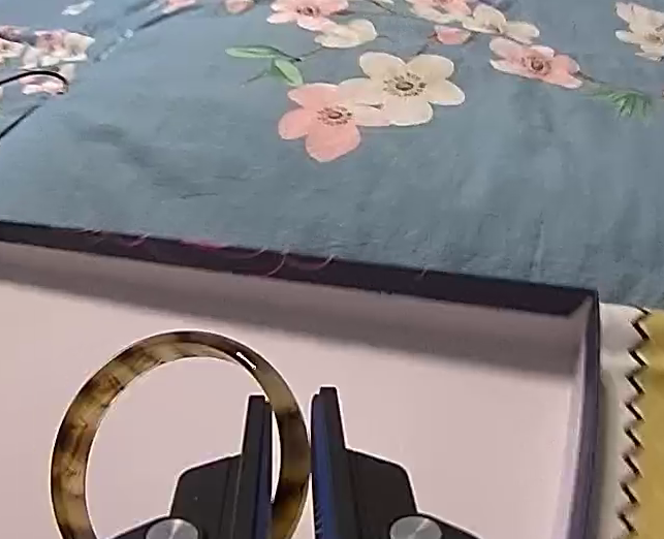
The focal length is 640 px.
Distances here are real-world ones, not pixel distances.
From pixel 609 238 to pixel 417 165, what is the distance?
134mm

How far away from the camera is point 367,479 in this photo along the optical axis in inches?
3.44

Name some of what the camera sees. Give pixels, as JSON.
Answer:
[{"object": "tortoiseshell bangle", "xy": [118, 422]}]

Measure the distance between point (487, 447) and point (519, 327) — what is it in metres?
0.04

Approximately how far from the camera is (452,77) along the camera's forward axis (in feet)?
1.58

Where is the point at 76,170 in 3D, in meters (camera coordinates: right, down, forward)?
(-0.198, -0.077, 0.462)

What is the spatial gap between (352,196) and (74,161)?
0.745 ft

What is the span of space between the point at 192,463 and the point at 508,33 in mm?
518

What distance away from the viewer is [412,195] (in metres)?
0.40

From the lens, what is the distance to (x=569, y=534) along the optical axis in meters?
0.15

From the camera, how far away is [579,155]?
401 mm

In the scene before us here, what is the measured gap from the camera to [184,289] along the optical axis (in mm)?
248

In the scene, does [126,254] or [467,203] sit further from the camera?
[467,203]

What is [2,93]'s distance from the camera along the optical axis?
73.0cm

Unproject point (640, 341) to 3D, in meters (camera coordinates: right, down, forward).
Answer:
(0.108, 0.025, 0.201)

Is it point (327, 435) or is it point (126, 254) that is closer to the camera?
point (327, 435)

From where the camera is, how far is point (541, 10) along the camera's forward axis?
623 mm

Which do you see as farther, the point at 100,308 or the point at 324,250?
the point at 324,250
